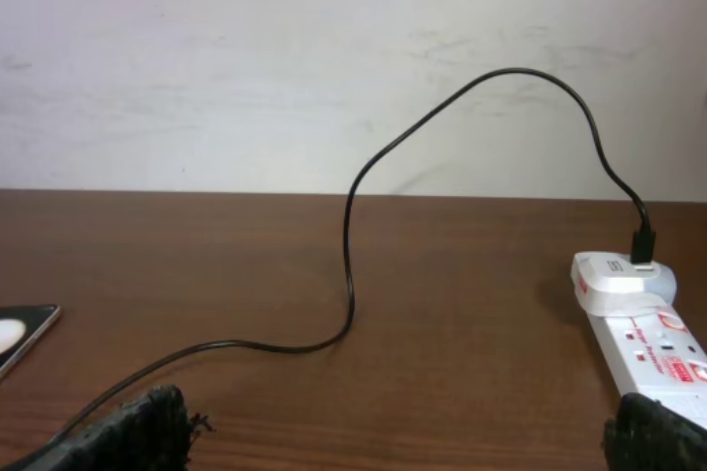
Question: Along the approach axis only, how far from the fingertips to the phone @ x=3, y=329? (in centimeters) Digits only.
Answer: 23.4

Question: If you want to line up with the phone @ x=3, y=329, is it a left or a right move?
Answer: left

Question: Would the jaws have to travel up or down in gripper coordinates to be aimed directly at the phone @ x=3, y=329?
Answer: down

